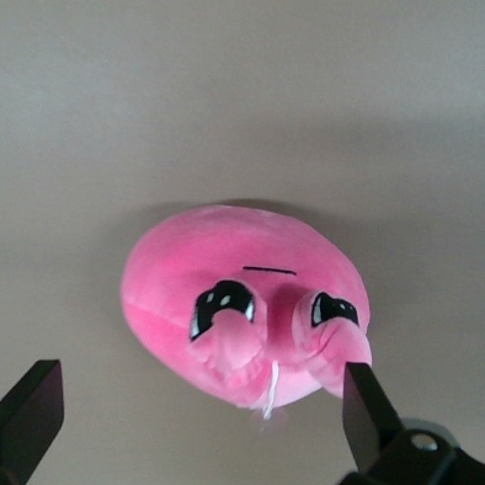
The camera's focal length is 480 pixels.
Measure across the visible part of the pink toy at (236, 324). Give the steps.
True span ≈ 14.0 cm
Edge pixels: (191, 383), (311, 228)
Apparent span = √((311 - 191)² + (383 - 228)²) = 196 px
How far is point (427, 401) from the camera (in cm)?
47.1
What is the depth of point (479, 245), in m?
0.44
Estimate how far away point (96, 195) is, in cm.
42.0
